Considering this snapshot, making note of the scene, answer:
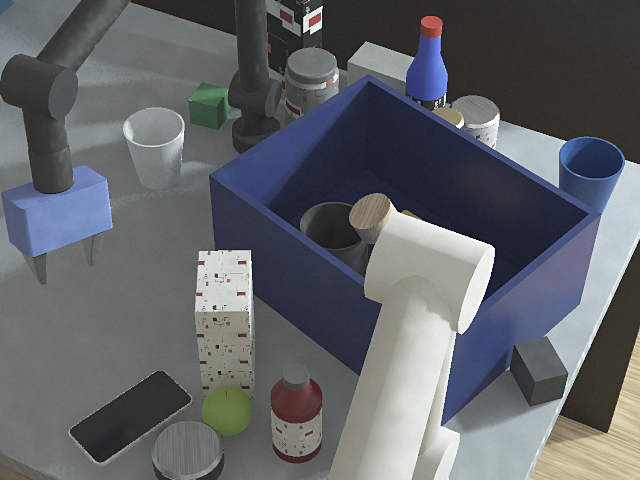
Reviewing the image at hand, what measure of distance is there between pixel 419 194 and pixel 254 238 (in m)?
0.305

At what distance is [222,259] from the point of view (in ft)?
4.719

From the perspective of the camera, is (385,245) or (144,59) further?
(144,59)

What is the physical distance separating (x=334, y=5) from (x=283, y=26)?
0.336 m

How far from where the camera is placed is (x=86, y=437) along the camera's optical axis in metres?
1.453

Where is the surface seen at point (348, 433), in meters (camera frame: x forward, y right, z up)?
(1.033, 0.025, -0.167)

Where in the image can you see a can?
(188, 452)

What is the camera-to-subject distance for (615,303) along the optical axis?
2309 mm

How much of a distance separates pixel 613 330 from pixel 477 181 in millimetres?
859

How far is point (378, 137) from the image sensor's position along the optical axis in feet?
5.698

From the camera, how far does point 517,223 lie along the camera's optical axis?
161.0 centimetres

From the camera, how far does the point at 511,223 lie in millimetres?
1619

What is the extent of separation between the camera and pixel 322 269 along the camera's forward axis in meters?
1.459

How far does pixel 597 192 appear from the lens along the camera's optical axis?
1.674 metres

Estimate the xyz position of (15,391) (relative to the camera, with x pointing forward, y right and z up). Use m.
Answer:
(1.511, -0.384, -0.191)

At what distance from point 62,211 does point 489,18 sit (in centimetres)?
95.1

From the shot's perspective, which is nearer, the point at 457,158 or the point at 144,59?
the point at 457,158

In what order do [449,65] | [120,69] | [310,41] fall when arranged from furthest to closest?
1. [449,65]
2. [120,69]
3. [310,41]

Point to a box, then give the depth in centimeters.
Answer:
(225,320), 139.2 centimeters
